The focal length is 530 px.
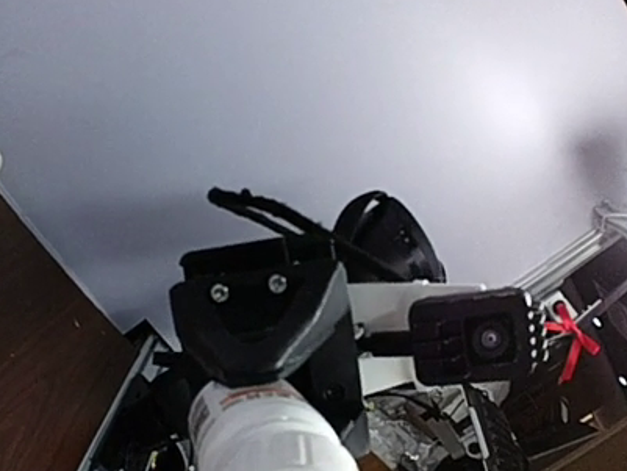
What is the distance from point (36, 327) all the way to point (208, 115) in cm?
37.9

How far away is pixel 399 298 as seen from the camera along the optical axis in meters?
0.225

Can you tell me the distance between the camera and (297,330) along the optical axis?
0.487 ft

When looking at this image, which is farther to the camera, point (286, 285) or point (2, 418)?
point (2, 418)

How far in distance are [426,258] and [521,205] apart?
54.8 cm

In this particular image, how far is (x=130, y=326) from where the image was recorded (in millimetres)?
828

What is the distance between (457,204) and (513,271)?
0.151 metres

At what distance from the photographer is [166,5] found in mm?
683

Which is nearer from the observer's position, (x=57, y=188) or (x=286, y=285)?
(x=286, y=285)

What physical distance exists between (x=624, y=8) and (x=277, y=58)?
548 millimetres

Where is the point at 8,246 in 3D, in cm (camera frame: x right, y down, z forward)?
(-42.2, 1.2, 64.6)

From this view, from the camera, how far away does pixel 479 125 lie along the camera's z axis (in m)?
0.739

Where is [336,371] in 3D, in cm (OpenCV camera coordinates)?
(0.9, 5.3, 20.0)

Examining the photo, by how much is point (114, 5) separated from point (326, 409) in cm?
69.4

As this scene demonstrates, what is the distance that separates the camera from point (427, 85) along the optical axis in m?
0.722

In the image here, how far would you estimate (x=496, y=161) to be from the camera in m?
0.755

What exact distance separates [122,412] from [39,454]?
0.157 meters

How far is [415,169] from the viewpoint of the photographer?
0.758m

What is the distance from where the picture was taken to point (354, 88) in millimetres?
723

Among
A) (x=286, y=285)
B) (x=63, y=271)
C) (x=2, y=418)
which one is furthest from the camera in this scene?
(x=63, y=271)

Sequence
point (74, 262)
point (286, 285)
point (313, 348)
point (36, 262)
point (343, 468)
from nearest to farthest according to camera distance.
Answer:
point (343, 468) < point (313, 348) < point (286, 285) < point (36, 262) < point (74, 262)

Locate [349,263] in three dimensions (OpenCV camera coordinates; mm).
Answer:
(19, 15, 277)

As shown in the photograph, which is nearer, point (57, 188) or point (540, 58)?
point (540, 58)
